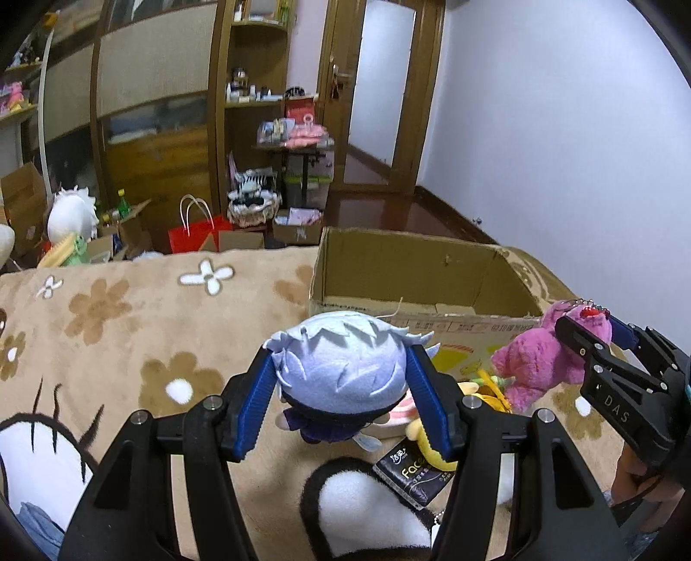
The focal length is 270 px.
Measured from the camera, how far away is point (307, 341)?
10.5 cm

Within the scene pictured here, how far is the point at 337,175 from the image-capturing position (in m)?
1.938

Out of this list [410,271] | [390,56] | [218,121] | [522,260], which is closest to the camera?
[410,271]

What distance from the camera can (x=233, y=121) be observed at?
1149 mm

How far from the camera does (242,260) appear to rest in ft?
1.434

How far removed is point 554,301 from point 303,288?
1.649ft

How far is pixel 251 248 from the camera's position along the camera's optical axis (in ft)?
2.759

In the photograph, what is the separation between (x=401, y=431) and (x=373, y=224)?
1533 millimetres

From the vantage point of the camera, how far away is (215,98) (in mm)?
889

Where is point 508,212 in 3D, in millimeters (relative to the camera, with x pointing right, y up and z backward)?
(987, 413, -1325)

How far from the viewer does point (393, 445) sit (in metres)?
0.223

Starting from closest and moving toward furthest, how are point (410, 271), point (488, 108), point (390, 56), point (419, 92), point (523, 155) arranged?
point (410, 271) → point (523, 155) → point (488, 108) → point (390, 56) → point (419, 92)

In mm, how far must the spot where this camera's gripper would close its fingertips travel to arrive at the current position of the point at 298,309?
237

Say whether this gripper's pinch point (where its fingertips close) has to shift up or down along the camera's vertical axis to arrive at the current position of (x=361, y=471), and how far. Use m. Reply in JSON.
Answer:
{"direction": "down", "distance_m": 0.139}

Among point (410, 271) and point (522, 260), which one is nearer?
point (410, 271)

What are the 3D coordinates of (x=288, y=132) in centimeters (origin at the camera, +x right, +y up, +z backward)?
(-25.0, 69.7, -108.4)

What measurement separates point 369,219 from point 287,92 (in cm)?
100.6

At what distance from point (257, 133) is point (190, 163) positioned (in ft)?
1.232

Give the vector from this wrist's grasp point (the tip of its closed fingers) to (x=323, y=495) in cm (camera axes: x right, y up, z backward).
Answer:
(-1.6, -15.2, -4.7)

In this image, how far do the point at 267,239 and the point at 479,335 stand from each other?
1.062 metres

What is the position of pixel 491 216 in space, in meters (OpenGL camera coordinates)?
(0.948, 0.412, -1.463)

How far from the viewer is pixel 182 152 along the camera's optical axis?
3.432 feet

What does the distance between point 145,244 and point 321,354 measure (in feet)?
4.219

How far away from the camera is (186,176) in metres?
1.120

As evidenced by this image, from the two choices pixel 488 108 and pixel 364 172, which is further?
pixel 364 172

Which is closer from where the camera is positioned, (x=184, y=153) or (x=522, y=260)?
(x=522, y=260)

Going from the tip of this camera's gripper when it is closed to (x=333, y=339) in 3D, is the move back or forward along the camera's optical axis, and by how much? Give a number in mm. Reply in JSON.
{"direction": "back", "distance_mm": 27}
